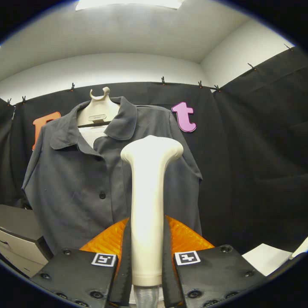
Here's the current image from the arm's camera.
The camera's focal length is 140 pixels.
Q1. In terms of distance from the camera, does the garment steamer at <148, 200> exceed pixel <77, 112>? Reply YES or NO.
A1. NO

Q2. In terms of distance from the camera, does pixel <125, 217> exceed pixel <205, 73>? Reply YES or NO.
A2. NO

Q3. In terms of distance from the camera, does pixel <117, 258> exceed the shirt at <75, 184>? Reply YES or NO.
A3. NO

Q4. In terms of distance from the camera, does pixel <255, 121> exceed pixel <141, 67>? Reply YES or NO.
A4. NO

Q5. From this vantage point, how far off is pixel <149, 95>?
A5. roughly 119.0 cm

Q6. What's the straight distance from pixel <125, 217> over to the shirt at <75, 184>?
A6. roughly 16.2 cm

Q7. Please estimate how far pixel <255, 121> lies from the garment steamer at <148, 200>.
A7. roughly 129.8 cm

